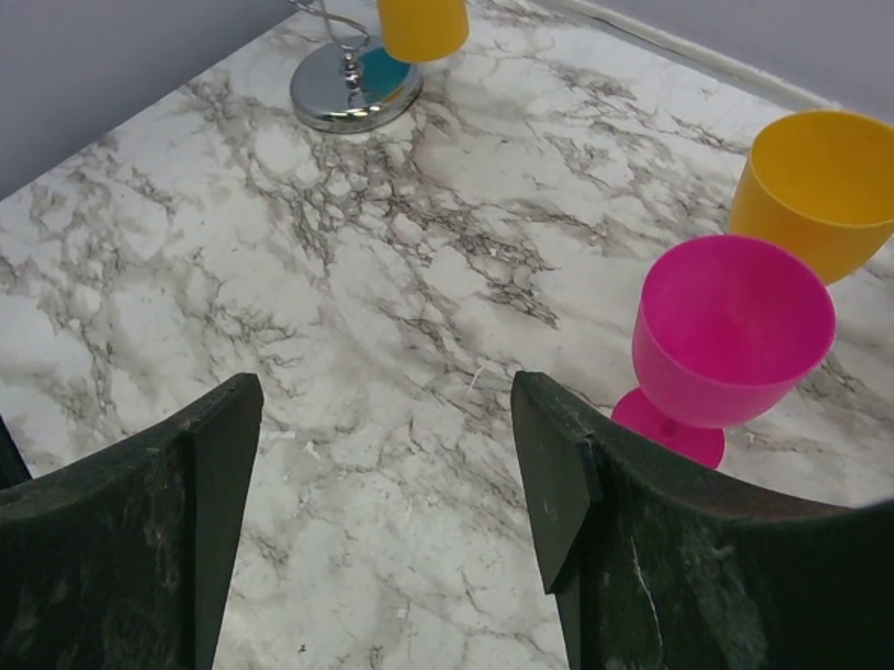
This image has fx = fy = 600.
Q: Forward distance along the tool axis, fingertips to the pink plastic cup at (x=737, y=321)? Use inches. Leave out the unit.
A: 4.6
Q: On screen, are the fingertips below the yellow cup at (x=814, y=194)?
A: yes
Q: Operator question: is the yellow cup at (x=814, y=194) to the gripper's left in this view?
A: no
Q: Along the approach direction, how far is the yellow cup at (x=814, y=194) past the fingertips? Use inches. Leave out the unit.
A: 7.3
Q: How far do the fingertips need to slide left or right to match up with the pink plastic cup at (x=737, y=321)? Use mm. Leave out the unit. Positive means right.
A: 186
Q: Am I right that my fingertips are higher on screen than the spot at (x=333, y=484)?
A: yes
